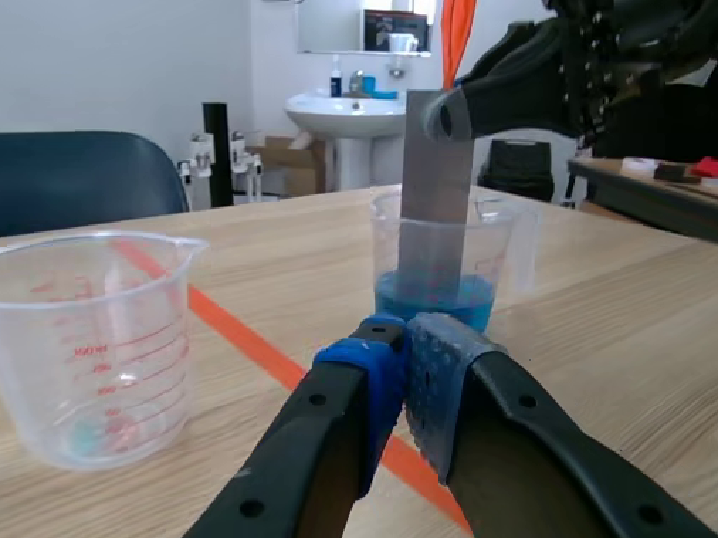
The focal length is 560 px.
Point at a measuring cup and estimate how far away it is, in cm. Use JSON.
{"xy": [78, 347], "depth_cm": 20.4}
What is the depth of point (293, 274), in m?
0.48
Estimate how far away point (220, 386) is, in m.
0.31
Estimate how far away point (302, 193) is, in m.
2.60
